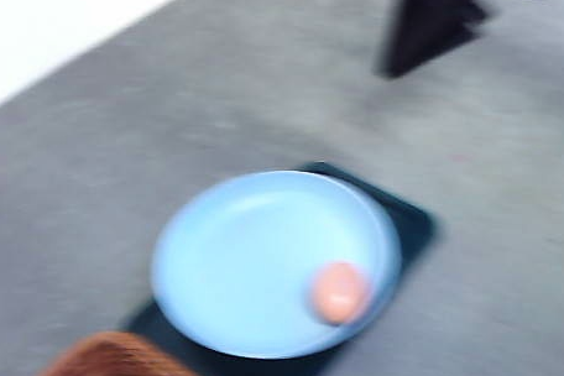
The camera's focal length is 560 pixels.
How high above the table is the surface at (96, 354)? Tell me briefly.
It's 6 cm up.
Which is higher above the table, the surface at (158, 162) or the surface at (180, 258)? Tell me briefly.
The surface at (180, 258) is higher.
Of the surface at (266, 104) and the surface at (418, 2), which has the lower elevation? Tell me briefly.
It's the surface at (266, 104).
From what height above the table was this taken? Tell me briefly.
It's 40 cm up.
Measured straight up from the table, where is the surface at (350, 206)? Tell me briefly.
Its height is 2 cm.
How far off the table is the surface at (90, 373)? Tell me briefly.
It's 5 cm up.
